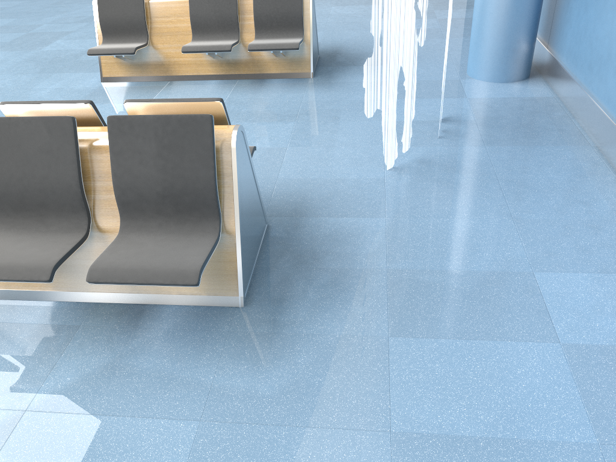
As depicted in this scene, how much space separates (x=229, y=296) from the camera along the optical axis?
2.62 m

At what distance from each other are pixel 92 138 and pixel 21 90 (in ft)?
12.6

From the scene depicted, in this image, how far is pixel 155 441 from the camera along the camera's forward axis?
2028 mm

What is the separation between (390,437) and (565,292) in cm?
121

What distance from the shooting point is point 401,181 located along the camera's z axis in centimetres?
357

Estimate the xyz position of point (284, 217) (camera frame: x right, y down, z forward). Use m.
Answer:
(-0.15, -0.08, 3.28)

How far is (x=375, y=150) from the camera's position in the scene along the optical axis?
13.0 feet

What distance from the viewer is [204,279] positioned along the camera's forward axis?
2616 millimetres

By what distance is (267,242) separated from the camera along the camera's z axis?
3.07m

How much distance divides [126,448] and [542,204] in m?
2.62

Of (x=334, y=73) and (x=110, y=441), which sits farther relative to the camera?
(x=334, y=73)

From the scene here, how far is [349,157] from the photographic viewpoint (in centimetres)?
390

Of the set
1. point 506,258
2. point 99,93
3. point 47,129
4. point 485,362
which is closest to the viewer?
point 485,362

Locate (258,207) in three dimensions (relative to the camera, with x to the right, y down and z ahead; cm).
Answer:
(-28, -13, 296)

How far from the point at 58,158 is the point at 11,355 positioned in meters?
0.93

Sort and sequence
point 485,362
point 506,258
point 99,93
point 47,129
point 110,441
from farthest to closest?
point 99,93 → point 506,258 → point 47,129 → point 485,362 → point 110,441

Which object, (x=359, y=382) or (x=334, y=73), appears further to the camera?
(x=334, y=73)

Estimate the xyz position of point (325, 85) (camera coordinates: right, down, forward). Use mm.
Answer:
(168, -1429, 5227)

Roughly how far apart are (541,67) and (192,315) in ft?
14.0

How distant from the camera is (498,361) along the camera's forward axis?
2.25 meters

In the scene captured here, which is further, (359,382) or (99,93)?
(99,93)

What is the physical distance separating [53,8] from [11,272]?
8.71 meters

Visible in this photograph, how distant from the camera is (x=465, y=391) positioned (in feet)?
7.00
